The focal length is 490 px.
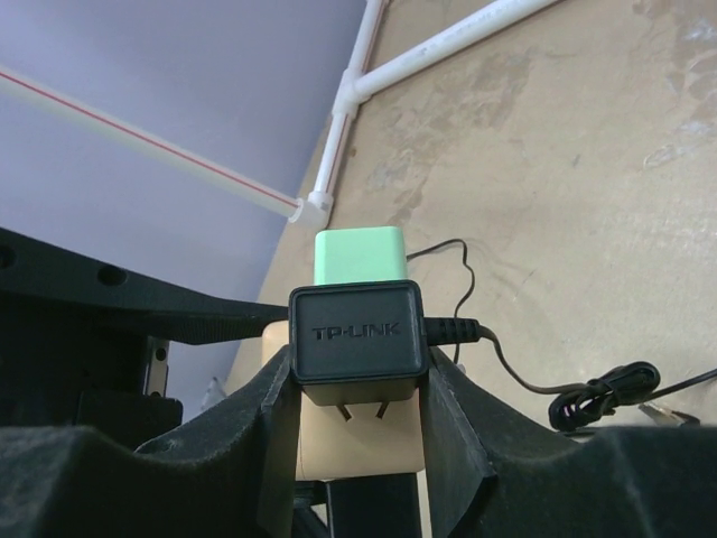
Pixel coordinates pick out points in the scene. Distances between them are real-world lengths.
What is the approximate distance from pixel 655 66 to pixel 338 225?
1.248ft

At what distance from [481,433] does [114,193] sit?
2.221 feet

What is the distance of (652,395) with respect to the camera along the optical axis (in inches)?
10.40

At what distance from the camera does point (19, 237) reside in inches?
6.36

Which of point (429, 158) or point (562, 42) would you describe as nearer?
point (562, 42)

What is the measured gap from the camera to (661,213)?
29.7 cm

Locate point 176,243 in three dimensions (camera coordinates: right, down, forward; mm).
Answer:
(-260, -36, 699)

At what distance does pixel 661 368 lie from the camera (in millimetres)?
269

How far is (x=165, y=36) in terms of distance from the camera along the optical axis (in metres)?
0.650

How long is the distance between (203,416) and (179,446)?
19 mm

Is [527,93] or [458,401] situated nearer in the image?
[458,401]

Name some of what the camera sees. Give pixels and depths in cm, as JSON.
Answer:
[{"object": "black plug", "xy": [357, 334], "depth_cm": 12.3}]

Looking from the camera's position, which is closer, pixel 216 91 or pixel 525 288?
pixel 525 288

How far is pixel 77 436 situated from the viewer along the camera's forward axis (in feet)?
0.119

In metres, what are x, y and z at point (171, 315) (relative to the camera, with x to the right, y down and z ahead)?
(-0.069, 0.017, 0.181)

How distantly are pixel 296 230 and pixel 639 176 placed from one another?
0.487 metres

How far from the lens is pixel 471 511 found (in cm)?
6.9

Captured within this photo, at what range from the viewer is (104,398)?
0.622 ft
